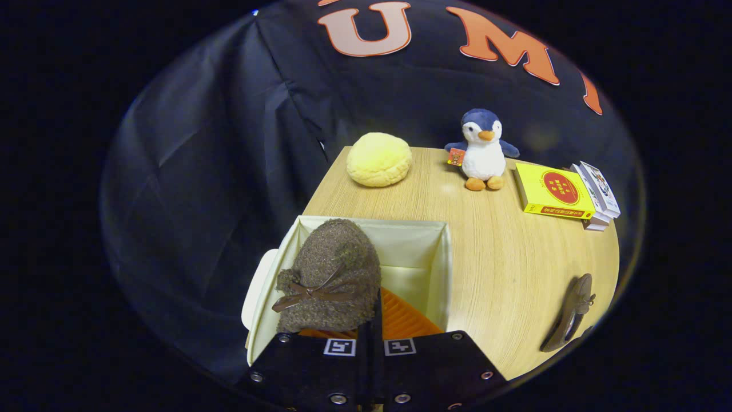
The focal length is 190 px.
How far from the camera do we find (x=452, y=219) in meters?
0.402

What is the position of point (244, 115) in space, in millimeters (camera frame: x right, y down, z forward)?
(-526, -465, 535)

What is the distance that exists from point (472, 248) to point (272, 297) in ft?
1.207

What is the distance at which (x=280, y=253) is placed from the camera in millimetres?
215

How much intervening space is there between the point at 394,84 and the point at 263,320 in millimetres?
782

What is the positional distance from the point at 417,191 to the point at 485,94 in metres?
0.453

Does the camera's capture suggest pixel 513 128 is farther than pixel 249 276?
No

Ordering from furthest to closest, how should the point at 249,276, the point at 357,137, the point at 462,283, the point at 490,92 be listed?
1. the point at 357,137
2. the point at 249,276
3. the point at 490,92
4. the point at 462,283

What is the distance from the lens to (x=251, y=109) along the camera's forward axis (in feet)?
1.779

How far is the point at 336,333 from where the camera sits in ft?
0.267

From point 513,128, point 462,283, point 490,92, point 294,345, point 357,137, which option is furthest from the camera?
point 357,137

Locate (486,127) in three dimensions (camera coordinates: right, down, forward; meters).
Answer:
(0.251, -0.217, 0.317)

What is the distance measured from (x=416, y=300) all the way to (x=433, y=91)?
0.677 metres

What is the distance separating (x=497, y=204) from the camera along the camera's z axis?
0.401 meters

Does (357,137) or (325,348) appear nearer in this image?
(325,348)

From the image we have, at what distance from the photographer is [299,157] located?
2.789 ft

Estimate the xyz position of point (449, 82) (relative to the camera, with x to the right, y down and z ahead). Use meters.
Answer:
(0.249, -0.482, 0.420)

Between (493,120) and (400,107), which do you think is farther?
(400,107)

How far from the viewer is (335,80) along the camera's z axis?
57.2 centimetres

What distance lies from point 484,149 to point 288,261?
47.7 cm

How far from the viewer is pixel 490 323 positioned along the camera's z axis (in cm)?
23.5

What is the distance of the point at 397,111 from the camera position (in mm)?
615

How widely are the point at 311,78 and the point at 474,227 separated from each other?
872 millimetres
